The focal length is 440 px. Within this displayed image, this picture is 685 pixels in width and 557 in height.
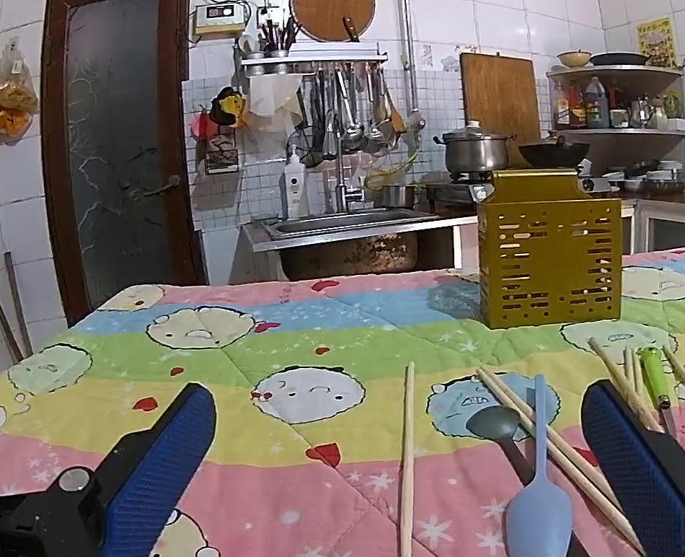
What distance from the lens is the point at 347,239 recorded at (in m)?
1.326

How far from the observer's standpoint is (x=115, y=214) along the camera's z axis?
63.53 inches

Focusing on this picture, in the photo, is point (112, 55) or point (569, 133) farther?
point (569, 133)

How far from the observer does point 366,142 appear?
5.594 feet

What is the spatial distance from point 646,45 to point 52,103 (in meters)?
2.892

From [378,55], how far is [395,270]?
3.025 feet

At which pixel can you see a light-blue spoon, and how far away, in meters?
(535, 507), 0.181 meters

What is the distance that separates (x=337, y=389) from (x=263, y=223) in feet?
4.440

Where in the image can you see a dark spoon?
(494, 426)

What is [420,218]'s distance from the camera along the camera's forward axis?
1335 millimetres

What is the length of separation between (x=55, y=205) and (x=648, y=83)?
9.220 feet

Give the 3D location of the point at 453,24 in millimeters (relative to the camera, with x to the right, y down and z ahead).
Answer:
(486, -1177, 1782)

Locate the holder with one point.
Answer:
(549, 255)

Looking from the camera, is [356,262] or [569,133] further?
[569,133]

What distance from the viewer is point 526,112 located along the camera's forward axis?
1.940 m

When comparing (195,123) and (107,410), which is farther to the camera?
(195,123)

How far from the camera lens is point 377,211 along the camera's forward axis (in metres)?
1.655

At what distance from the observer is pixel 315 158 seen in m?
1.685

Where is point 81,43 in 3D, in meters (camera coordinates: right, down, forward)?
(-1.104, -0.930, 1.412)

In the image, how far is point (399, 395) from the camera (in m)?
0.332

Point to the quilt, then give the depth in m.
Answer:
(267, 496), 0.233 m
